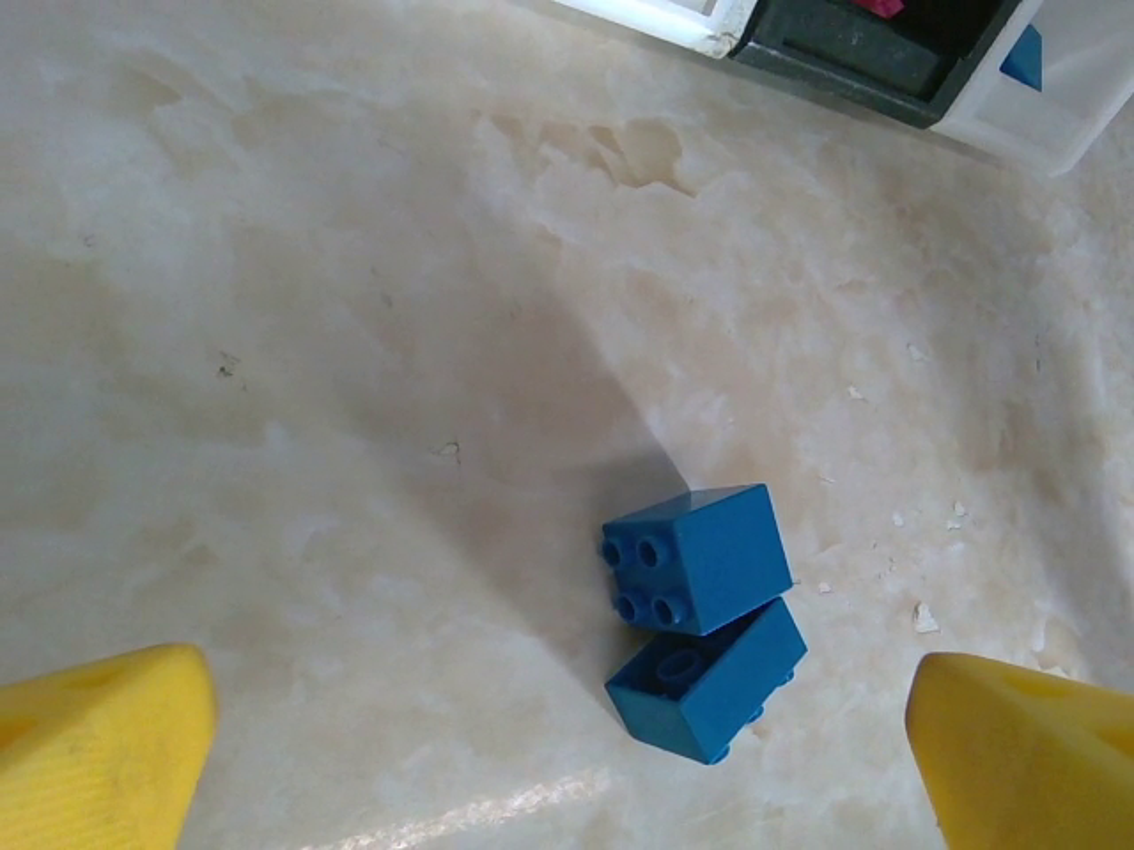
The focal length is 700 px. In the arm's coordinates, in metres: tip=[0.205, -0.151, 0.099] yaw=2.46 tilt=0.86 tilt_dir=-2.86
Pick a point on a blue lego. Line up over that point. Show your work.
Blue lego: pixel (686, 691)
Going straight down, the gripper lands at: (357, 638)
Gap right in the image ≈ 0.075 m
Gap up in the image ≈ -0.014 m
Image right, in the arm's axes = (cos(yaw), sin(yaw)) = (cos(2.46), sin(2.46)) = (-0.777, 0.630)
Image up, in the arm's axes = (-sin(yaw), cos(yaw)) = (-0.630, -0.777)
Move = gap right × image right + gap up × image up = 0.075 × (-0.777, 0.630) + (-0.014) × (-0.630, -0.777) = (-0.049, 0.058) m
New position = tip + move = (0.205, -0.151) + (-0.049, 0.058) = (0.156, -0.093) m
Distance to move = √((-0.049)² + 0.058²) = 0.076 m
Already lined up (within 0.02 m)? 0.076 ≥ 0.02, so no
